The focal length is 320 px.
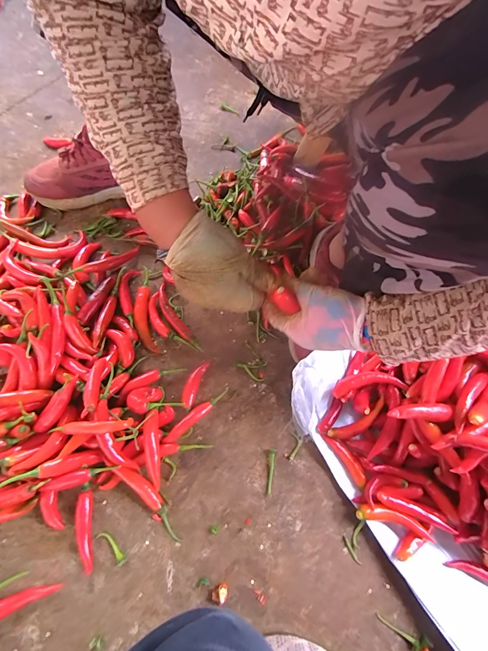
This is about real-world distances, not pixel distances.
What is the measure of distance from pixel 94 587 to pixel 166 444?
17.0 centimetres

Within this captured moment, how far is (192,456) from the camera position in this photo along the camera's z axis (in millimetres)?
430

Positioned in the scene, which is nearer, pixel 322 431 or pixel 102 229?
pixel 322 431

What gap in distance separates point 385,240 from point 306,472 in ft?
1.08

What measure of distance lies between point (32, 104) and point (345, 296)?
30.85 inches

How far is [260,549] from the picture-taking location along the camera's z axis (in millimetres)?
394

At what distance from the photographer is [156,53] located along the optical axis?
0.27m

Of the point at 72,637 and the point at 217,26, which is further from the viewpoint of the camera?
the point at 72,637

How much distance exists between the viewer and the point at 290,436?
448 millimetres

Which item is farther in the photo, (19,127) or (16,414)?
(19,127)

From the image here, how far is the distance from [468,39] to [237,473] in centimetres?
44.2

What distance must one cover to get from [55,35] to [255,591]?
570 millimetres

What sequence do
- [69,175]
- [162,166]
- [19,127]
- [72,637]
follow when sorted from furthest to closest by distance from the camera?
[19,127] → [69,175] → [72,637] → [162,166]

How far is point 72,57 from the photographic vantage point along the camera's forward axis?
0.25 m

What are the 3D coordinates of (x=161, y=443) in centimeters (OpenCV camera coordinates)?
(-10.7, 15.4, 42.0)

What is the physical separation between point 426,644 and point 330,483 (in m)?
0.19

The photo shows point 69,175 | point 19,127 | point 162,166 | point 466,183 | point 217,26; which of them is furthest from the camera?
point 19,127

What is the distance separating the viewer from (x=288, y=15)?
0.18 meters

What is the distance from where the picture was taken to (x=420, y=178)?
0.17 m

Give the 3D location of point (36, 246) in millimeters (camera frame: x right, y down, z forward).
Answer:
(-338, -129, 523)

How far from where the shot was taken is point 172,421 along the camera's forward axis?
43.9 centimetres

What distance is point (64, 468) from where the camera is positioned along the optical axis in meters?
0.38

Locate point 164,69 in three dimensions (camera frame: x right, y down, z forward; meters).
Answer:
(-0.070, -0.225, 0.282)
